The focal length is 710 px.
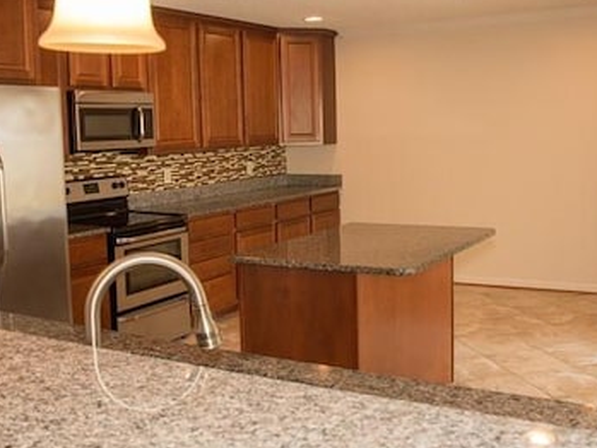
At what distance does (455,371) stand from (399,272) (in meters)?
1.44

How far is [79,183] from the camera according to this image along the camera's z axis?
4.67 m

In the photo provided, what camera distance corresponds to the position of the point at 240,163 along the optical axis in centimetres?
639

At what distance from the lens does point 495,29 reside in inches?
233

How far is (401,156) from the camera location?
6.48 meters

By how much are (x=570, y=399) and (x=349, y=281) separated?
4.57 ft

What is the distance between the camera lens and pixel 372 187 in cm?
665

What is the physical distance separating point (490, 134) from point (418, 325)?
307 cm

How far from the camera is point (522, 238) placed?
606cm

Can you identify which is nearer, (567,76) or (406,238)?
(406,238)

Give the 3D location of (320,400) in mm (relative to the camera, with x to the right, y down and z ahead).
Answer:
(34, 274, 1122)

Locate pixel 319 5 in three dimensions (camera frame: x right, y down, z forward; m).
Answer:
(0.15, -1.56, 5.04)

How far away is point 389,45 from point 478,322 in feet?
8.77

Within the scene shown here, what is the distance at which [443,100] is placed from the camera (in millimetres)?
6223

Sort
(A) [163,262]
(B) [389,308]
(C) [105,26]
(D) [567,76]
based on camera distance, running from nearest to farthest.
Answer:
1. (C) [105,26]
2. (A) [163,262]
3. (B) [389,308]
4. (D) [567,76]

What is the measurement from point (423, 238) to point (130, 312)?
6.18 ft

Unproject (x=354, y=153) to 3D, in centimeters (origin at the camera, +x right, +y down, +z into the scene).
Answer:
(53, -67, 670)

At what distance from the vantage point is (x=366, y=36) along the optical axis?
648 cm

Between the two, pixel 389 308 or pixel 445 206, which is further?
pixel 445 206

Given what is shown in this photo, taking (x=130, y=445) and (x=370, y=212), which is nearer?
(x=130, y=445)

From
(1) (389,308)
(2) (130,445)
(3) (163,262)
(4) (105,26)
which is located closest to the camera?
(2) (130,445)

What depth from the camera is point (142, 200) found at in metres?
5.32

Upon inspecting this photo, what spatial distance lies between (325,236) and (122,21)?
8.65ft
